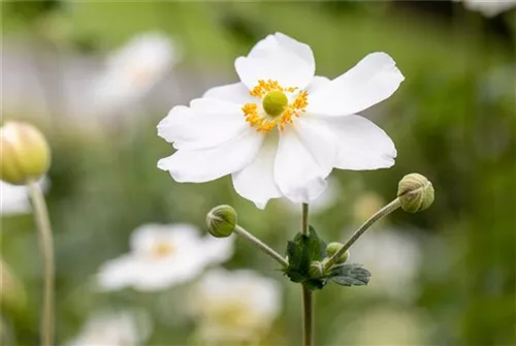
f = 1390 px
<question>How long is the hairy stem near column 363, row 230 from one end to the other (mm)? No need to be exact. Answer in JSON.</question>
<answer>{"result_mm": 27}</answer>
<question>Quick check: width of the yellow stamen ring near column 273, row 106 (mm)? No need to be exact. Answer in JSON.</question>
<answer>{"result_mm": 20}</answer>
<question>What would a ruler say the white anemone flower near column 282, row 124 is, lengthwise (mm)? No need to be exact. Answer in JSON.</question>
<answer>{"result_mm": 75}</answer>
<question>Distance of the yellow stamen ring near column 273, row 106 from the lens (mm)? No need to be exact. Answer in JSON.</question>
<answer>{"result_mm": 412}</answer>
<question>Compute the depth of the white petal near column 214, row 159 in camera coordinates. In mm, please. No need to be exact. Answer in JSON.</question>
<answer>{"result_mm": 399}</answer>
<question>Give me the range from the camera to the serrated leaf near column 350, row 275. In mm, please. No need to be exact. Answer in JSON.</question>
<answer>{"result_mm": 381}</answer>
